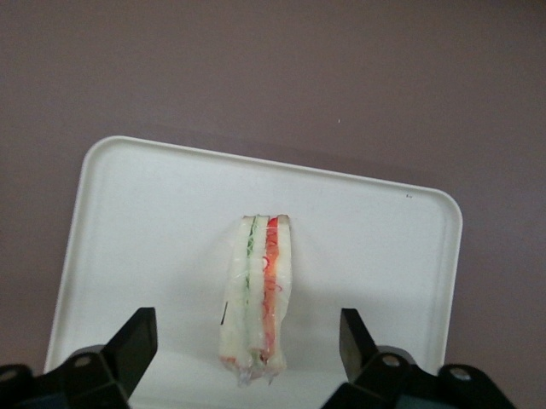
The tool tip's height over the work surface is 166mm.
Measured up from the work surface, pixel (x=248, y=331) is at 53mm.
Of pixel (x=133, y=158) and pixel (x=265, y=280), pixel (x=133, y=158) is lower.
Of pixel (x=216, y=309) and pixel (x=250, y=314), pixel (x=216, y=309) is lower.
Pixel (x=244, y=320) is 50mm above the work surface.
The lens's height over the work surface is 332mm.
